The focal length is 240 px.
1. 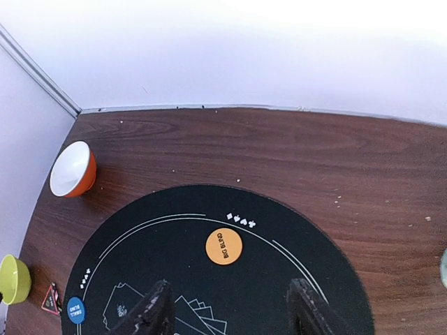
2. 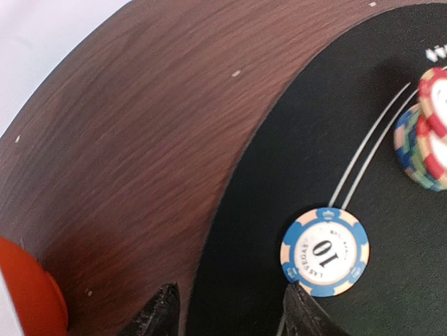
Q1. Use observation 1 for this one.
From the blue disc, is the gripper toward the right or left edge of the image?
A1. right

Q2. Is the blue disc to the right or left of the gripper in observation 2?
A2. right

